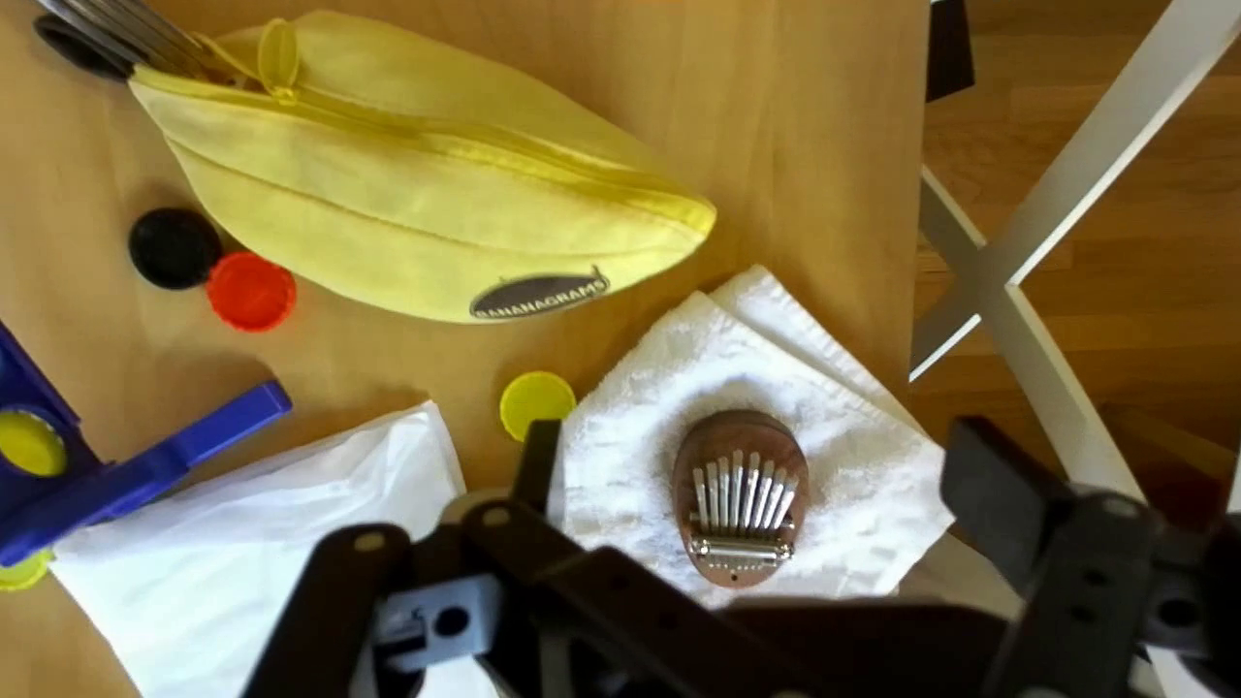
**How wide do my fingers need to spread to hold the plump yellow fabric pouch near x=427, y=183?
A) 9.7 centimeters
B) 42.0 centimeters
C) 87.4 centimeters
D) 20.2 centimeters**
A) 9.7 centimeters

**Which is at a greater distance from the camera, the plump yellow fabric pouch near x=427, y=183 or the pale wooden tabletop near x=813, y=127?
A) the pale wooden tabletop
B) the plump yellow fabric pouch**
A) the pale wooden tabletop

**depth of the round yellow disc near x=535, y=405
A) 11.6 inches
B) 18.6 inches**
A) 11.6 inches

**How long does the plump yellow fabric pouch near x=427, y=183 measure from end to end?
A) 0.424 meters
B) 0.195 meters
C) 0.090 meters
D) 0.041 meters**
B) 0.195 meters

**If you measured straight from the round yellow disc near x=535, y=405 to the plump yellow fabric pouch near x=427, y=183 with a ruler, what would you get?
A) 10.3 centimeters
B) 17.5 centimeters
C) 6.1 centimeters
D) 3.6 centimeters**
A) 10.3 centimeters

